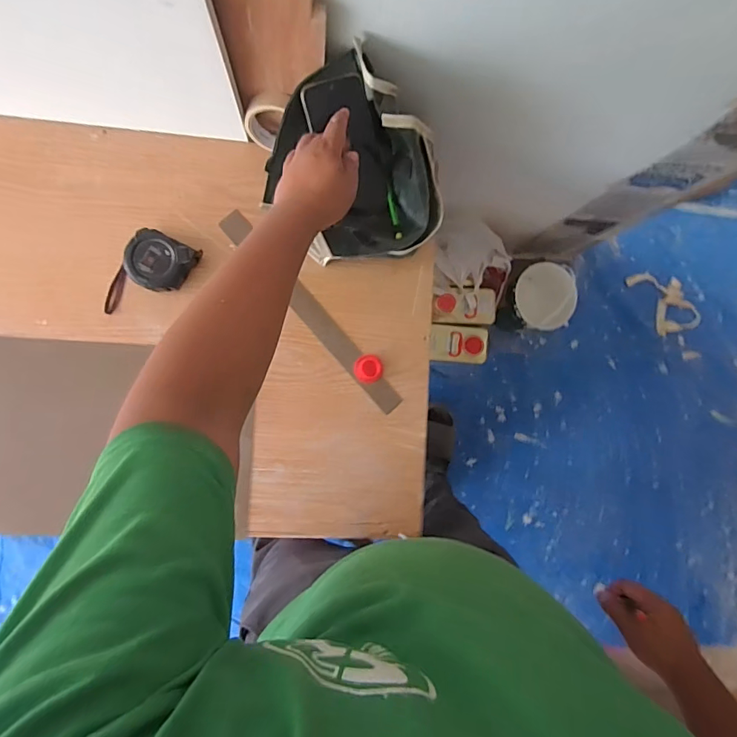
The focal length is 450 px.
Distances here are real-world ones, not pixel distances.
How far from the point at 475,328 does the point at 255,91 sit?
702mm

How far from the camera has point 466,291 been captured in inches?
43.26

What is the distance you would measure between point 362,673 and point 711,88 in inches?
32.60

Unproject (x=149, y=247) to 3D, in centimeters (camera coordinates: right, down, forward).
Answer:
(-30.7, -17.0, 63.9)

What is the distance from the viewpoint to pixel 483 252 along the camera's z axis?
1.067 metres

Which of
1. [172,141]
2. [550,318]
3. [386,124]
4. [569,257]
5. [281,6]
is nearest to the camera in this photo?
[281,6]

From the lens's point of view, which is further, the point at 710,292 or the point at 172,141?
the point at 710,292

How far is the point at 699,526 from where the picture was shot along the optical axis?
54.51 inches

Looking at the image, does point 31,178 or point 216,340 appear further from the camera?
point 31,178

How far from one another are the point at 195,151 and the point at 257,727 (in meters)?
0.729

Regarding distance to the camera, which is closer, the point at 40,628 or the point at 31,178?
the point at 40,628

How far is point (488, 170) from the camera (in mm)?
939

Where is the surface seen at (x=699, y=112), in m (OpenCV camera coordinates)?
(0.483, -0.373, 0.664)

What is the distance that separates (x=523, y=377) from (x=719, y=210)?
0.876m

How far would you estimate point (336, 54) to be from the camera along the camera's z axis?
561mm

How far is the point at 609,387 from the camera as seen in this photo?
1.389 metres

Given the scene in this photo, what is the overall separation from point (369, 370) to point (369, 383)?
20 millimetres

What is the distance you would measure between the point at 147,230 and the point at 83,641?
0.571 meters

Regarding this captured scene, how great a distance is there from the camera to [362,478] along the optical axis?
690 millimetres

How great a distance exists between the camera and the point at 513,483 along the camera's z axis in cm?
134.2

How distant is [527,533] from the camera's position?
134.1 centimetres

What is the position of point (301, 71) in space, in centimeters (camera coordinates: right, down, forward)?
(-8.5, -37.8, 58.0)

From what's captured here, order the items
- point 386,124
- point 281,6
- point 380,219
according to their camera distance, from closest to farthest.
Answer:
1. point 281,6
2. point 386,124
3. point 380,219
